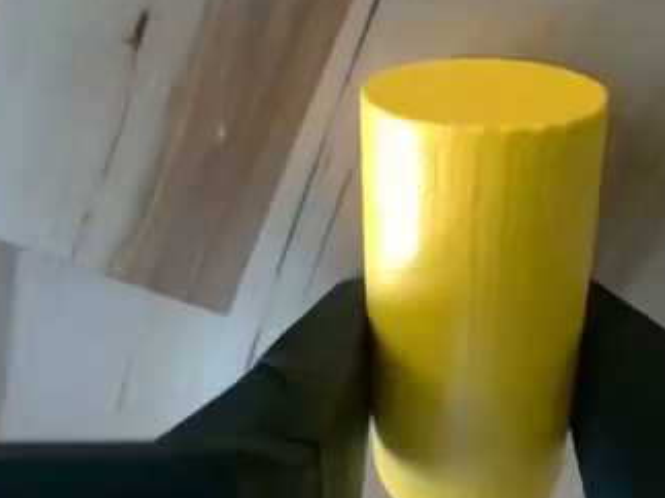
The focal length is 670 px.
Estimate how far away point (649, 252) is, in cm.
11.5
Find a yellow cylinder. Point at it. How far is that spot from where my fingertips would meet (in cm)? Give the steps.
Where the fingertips would meet: at (467, 316), depth ≈ 11.0 cm
Yellow cylinder: at (482, 237), depth ≈ 7.4 cm
Ahead = object depth − fingertip depth = 7.4 − 11.0 = -3.6 cm
Right of the fingertips ≈ -0.2 cm
Down from the fingertips ≈ -1.5 cm
Straight-line distance = √(ahead² + right² + down²) = √((-3.6)² + (-0.2)² + (-1.5)²) = 3.9 cm
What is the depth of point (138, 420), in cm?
12.8
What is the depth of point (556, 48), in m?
0.10
